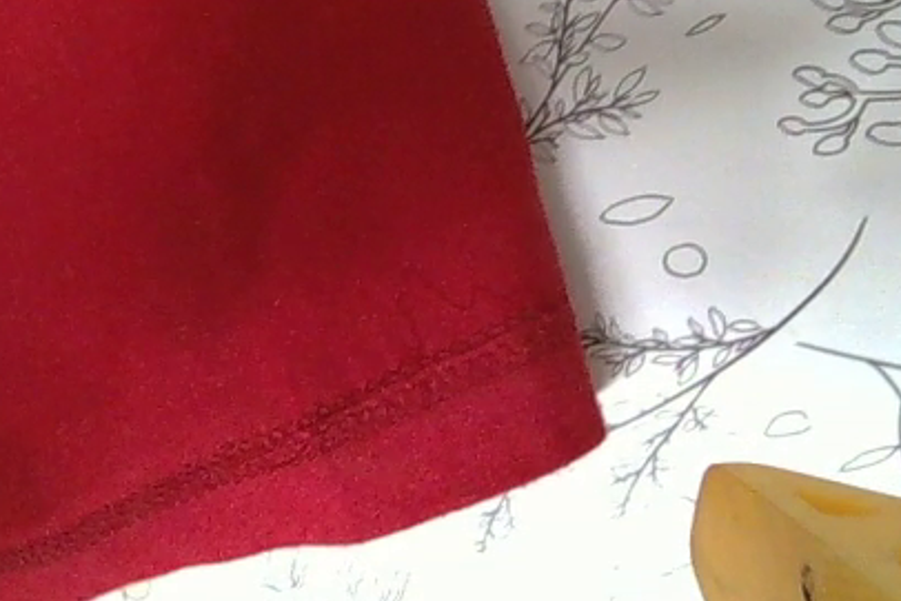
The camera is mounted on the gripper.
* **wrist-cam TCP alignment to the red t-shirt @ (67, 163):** 2.1 inches to the left, 0.0 inches up
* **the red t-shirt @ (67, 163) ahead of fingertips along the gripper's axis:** 3.6 inches
